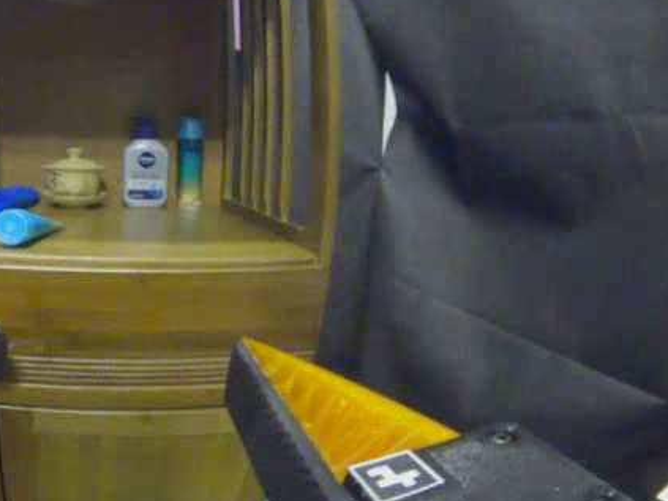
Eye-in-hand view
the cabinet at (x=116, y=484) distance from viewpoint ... 0.44 m
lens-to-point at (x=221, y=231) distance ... 0.55 m
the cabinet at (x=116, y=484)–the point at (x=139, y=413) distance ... 0.12 m
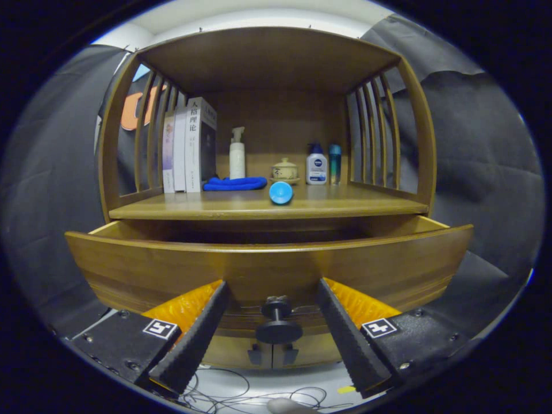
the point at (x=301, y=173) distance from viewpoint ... 0.56 m
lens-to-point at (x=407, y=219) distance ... 0.26 m
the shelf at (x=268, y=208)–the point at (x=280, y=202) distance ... 0.02 m
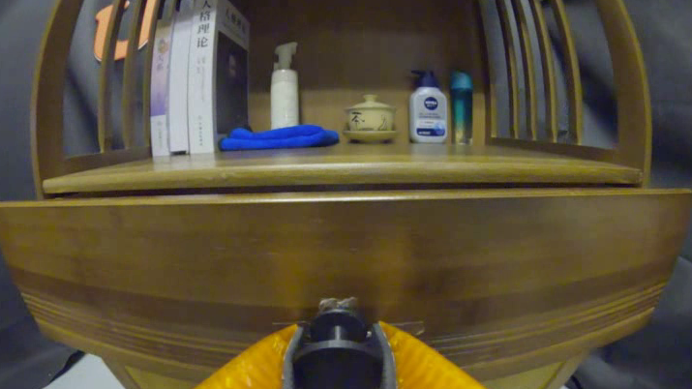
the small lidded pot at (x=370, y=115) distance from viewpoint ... 0.44 m
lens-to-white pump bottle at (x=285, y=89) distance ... 0.46 m
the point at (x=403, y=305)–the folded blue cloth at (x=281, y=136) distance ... 0.30 m
